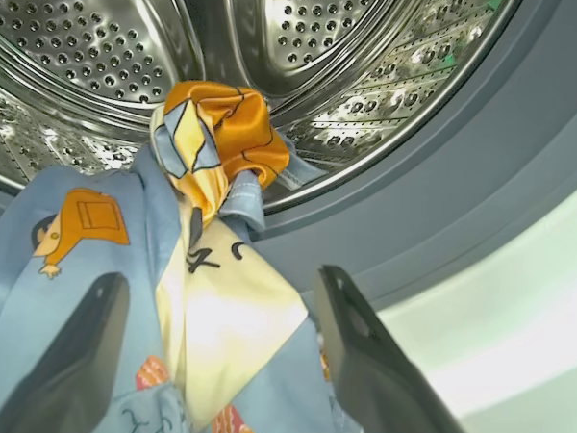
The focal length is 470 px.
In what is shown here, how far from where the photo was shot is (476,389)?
23.0cm

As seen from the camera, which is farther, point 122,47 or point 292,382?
point 122,47

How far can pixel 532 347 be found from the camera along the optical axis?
22.2cm

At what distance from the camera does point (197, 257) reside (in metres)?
0.188

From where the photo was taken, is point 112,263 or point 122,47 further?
point 122,47

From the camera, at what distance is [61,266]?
16.1 centimetres

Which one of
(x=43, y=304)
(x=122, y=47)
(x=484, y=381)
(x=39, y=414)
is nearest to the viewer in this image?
(x=39, y=414)

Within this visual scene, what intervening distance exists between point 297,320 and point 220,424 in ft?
0.154

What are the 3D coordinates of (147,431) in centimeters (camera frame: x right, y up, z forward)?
(-4.9, -7.4, 16.0)

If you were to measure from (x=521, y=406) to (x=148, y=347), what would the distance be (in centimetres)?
18.2

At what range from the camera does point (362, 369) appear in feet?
0.257

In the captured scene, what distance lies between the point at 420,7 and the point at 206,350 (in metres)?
0.362

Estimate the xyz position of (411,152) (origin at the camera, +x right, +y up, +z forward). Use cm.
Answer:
(5.1, 2.7, 20.8)

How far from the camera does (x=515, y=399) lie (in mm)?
234

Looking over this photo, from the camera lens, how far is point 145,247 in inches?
6.94

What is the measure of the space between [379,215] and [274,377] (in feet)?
0.248

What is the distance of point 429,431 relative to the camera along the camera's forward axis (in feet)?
0.219

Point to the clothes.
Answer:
[45,325]
